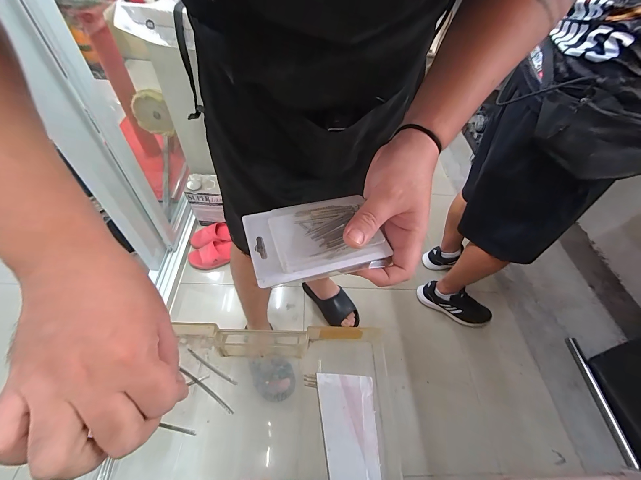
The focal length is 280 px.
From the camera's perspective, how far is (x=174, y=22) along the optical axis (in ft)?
2.434

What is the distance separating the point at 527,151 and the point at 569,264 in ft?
3.060

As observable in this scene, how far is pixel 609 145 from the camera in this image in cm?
51.7

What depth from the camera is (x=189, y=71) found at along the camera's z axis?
79.9 cm

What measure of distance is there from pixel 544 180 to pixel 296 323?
2.877 ft

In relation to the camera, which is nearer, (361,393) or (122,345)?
(122,345)

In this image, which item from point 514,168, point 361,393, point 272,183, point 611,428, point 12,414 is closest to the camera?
point 12,414

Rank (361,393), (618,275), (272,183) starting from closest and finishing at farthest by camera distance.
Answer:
(361,393), (272,183), (618,275)

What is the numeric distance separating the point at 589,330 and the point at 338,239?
1311 mm

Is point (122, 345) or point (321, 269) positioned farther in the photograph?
point (321, 269)

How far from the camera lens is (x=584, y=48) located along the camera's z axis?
0.515 metres

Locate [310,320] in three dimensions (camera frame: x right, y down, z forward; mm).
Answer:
(-37, 303, 1043)

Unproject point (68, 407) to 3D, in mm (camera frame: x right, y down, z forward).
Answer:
(-155, 103, 170)

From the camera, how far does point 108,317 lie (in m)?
0.188

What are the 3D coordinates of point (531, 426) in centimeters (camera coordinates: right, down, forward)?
(68.2, 60.4, 89.4)

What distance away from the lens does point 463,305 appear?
3.479 feet

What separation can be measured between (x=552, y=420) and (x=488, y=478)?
12.02 inches

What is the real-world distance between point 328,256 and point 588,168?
1.952 ft

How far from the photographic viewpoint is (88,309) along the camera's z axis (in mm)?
186

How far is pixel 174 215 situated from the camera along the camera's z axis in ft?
3.953

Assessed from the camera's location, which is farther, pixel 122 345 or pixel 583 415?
pixel 583 415

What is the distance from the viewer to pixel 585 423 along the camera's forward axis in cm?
88.8

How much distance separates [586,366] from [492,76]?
1.173 m
